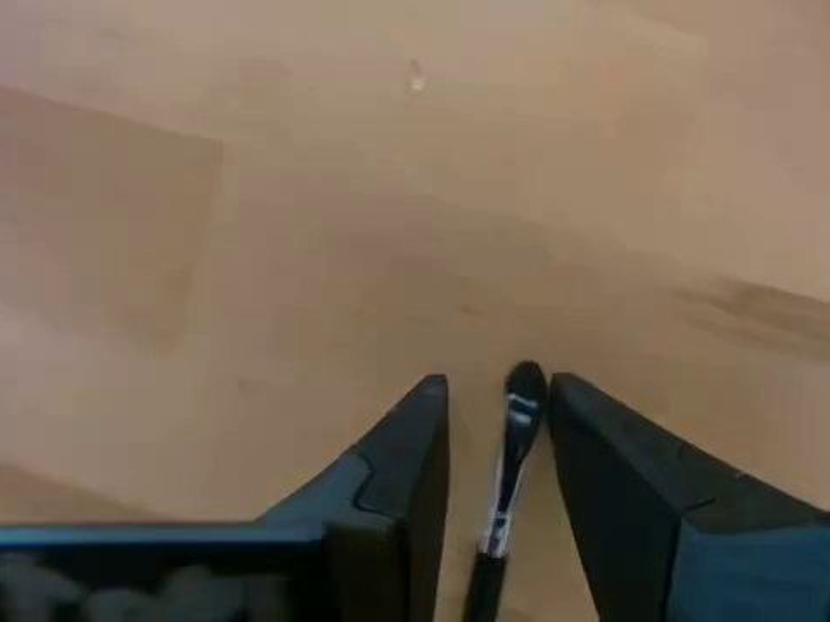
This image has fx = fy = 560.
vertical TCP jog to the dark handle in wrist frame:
down 3.9 cm
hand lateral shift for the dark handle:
left 0.5 cm
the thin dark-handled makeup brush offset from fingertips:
right 0.4 cm; up 0.0 cm; forward 0.5 cm
